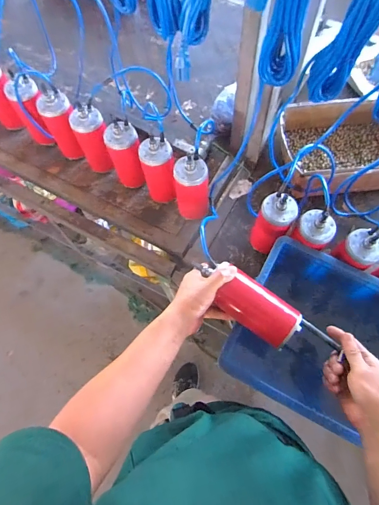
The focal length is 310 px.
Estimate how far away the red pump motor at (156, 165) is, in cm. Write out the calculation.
Edge pixels: (152, 136), (164, 203)
Actual size ≈ 16.9 cm
Size in pixels = √((164 − 152)² + (203 − 136)²) = 68 px
Depth = focal length × actual size / size in pixels = 310 × 16.9 / 68 = 77.0 cm
